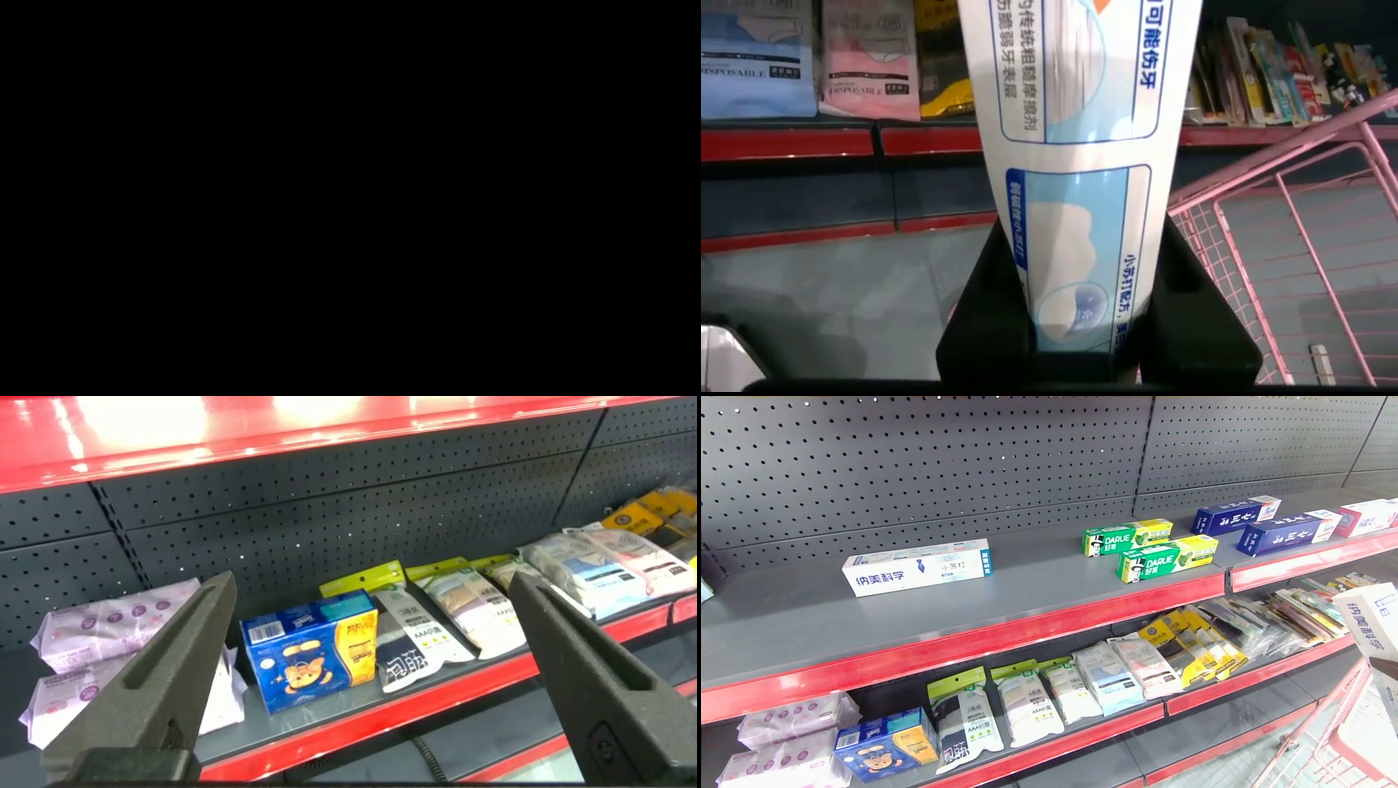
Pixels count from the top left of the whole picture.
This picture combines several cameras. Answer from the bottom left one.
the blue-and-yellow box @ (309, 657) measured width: 16 centimeters
